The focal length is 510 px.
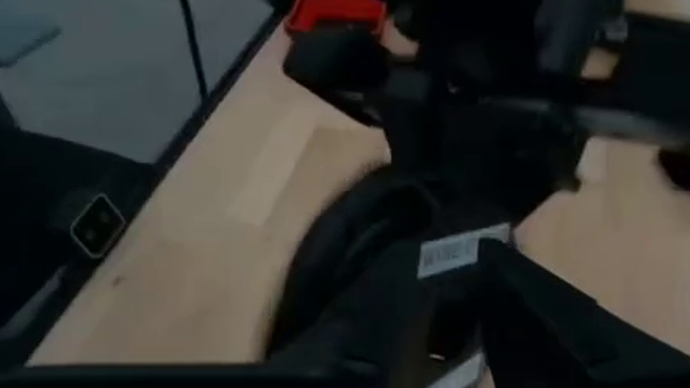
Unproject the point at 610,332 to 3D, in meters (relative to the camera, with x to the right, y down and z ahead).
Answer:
(0.035, 0.018, 0.064)

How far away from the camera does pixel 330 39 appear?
205 millimetres

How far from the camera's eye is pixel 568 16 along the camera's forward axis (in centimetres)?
15.2

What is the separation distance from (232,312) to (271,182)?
13.5 cm

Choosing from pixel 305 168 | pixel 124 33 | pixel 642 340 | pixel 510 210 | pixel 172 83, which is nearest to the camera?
pixel 642 340

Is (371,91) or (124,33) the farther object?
(124,33)

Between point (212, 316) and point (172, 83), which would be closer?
point (212, 316)

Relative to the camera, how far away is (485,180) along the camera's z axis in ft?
0.525

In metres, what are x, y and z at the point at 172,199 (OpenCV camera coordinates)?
(-0.160, 0.005, 0.497)

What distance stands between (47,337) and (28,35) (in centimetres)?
45.2

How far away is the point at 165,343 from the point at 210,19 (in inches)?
69.57

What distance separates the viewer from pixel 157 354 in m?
0.398

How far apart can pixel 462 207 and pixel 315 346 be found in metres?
0.105

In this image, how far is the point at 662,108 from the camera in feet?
0.398

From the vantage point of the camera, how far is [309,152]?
523 millimetres

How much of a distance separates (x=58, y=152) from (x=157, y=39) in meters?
1.490

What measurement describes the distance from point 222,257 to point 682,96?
15.39 inches

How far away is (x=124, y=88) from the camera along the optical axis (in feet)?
5.839

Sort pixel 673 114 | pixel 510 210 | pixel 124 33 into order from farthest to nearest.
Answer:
1. pixel 124 33
2. pixel 510 210
3. pixel 673 114

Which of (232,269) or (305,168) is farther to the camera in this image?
(305,168)

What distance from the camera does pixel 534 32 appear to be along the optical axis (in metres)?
0.156

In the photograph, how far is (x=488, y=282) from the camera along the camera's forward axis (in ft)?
0.311

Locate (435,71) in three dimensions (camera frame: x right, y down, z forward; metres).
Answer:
(0.031, -0.042, 0.168)
